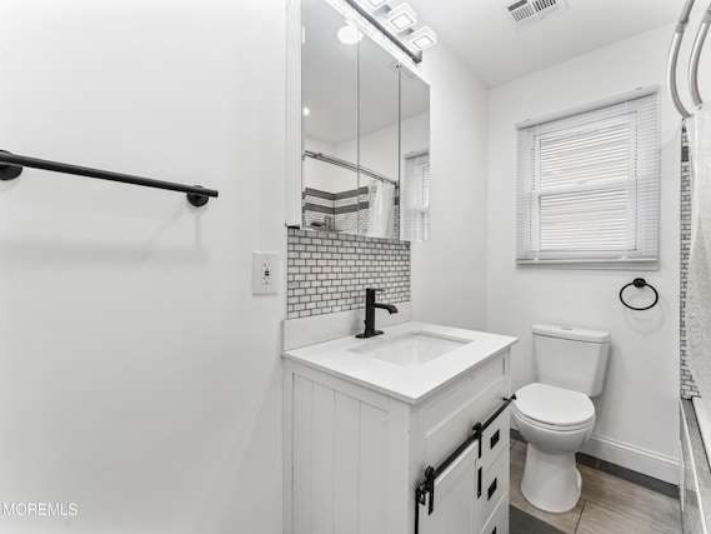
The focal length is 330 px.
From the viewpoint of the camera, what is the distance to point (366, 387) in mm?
878

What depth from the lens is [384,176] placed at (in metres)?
1.49

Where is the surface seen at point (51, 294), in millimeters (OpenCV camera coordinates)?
(-640, 58, 692)

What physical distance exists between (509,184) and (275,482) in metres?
2.21

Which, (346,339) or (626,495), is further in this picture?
(626,495)

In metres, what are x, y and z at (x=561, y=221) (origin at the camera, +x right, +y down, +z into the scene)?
(1.31, -0.29, 2.13)

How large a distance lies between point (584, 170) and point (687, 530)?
1.79 meters

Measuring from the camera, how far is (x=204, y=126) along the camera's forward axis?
942mm

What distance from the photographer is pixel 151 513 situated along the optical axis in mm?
832

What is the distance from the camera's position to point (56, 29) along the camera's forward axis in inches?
27.4

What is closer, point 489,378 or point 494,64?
point 489,378

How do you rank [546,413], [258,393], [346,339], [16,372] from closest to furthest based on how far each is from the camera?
[16,372], [258,393], [346,339], [546,413]

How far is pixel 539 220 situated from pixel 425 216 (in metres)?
0.98

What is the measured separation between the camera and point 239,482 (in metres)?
1.00

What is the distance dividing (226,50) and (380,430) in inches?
46.0

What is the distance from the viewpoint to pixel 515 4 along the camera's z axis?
1623 mm

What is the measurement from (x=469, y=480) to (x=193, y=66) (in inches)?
58.0

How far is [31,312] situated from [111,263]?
0.17m

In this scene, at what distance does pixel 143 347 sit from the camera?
0.82 meters

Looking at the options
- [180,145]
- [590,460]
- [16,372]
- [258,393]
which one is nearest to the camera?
[16,372]

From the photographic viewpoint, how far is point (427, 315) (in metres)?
1.81

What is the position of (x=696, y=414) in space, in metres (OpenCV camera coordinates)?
(1.59, 0.69, 1.56)

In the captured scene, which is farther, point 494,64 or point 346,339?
point 494,64
